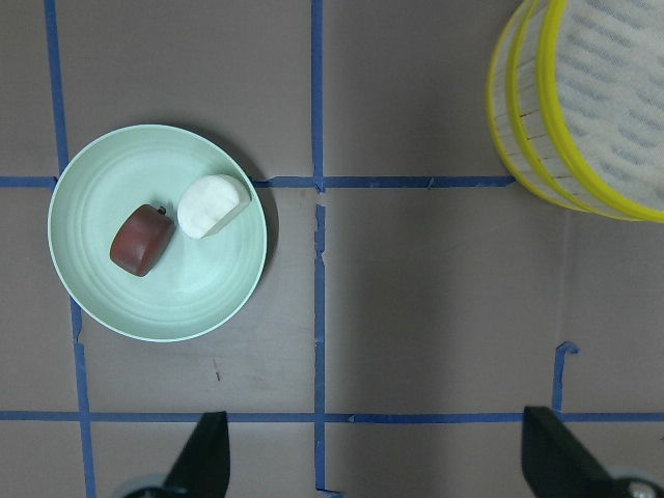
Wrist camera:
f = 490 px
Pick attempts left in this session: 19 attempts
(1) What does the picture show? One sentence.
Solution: A gripper's view of a grey, blue-taped surface with a pale green plate holding two small objects and part of a yellow-rimmed container.
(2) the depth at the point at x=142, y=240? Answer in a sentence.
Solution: The z-distance from the camera to the point at x=142, y=240 is 42.2 centimeters.
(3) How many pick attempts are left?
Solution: There are 19 attempts left.
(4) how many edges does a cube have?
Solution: A cube has 12 edges.
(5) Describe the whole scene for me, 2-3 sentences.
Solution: A pale green plate on the left holds a dark reddish-brown piece and a white piece, on a grey surface marked with a grid of blue tape. A yellow-rimmed, basket-like container with a pale textured inside is partly in view at the top right. Two dark gripper fingers show at the bottom edge.
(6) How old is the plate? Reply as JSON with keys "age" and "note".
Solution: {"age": null, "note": "can't tell the age from a photo"}
